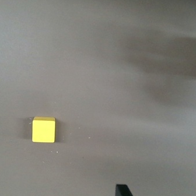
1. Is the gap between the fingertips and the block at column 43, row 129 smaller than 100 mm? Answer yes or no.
No.
